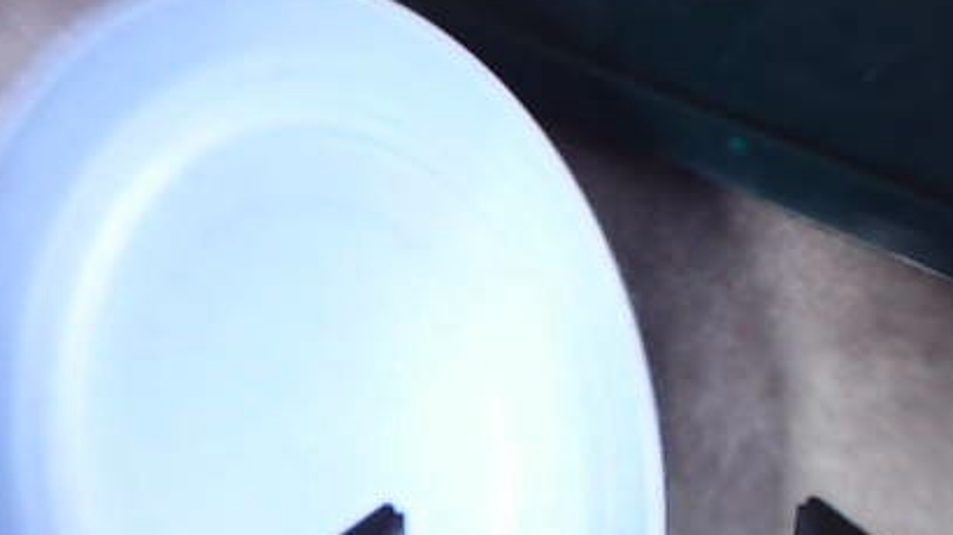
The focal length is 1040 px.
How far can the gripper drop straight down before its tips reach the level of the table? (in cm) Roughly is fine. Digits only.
6

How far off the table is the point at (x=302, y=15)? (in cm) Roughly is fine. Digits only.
2

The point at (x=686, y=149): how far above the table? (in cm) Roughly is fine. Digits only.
0

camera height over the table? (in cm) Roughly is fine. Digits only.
17

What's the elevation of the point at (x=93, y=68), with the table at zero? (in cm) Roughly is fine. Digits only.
2

